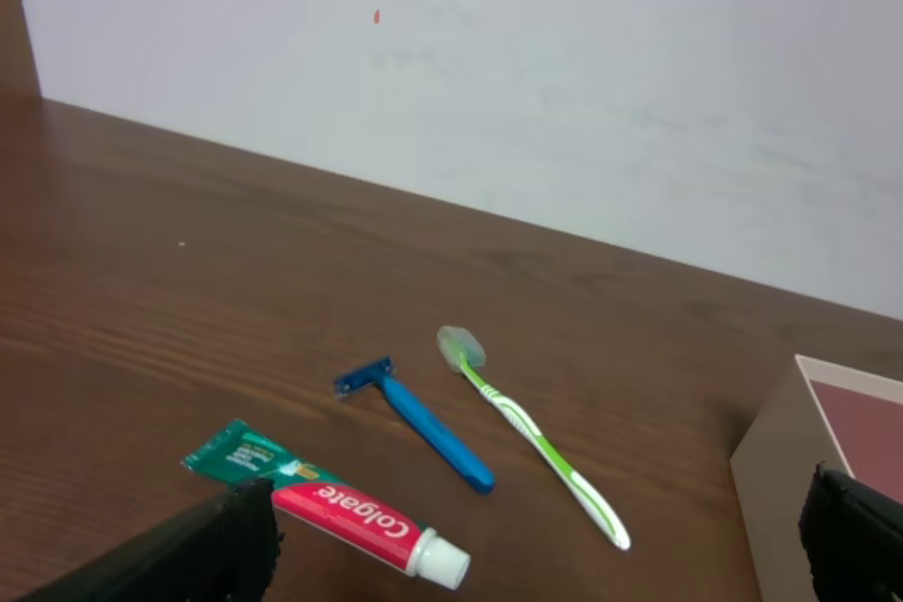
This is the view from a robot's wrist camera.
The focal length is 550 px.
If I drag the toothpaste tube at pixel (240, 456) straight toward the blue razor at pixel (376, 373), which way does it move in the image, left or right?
right

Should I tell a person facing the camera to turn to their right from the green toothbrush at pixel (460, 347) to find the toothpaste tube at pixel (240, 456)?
yes

